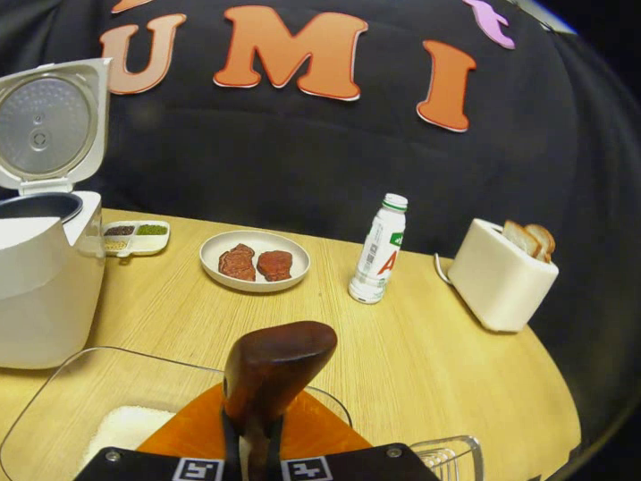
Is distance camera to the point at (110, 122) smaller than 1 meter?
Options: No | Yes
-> Yes
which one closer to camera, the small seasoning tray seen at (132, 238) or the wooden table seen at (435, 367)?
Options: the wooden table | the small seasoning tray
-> the wooden table
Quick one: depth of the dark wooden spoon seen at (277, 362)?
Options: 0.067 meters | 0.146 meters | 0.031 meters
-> 0.067 meters
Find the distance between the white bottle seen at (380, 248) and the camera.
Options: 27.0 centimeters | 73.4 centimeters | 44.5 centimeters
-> 44.5 centimeters
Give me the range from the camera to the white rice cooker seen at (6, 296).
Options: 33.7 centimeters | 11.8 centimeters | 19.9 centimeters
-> 11.8 centimeters
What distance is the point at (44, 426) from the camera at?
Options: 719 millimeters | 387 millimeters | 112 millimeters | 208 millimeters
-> 112 millimeters
